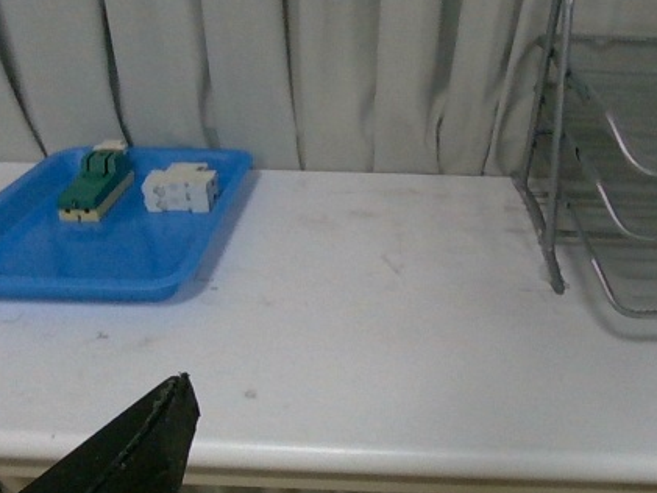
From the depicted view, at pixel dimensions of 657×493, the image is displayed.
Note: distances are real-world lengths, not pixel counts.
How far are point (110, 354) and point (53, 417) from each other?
7.1cm

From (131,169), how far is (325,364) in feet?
1.444

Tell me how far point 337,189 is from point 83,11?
0.354m

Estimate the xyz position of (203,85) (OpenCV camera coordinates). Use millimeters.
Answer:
(-152, -198, 781)

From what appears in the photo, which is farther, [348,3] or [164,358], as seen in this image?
[348,3]

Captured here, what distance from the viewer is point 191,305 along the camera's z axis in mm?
575

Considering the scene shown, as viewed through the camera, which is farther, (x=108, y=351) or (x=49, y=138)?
(x=49, y=138)

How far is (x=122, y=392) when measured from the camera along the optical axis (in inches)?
18.97

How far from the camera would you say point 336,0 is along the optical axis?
27.43 inches

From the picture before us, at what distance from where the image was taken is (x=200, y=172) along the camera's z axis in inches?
28.84

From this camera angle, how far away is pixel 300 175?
80.4cm

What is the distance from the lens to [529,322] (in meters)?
0.532

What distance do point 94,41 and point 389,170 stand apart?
38.4cm

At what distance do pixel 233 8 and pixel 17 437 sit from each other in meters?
0.489

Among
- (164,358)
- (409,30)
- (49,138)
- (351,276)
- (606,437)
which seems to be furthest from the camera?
(49,138)

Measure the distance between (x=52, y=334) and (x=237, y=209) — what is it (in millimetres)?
251

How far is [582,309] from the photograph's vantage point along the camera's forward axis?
0.544 meters

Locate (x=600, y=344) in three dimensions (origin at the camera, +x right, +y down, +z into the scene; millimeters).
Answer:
(228, 82, 504)

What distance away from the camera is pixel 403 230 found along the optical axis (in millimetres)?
678

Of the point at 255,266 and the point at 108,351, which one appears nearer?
the point at 108,351

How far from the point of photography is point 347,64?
29.04 inches

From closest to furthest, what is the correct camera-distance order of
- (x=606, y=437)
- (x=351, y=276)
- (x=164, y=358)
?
(x=606, y=437), (x=164, y=358), (x=351, y=276)

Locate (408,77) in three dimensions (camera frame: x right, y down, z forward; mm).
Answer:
(93, -196, 716)
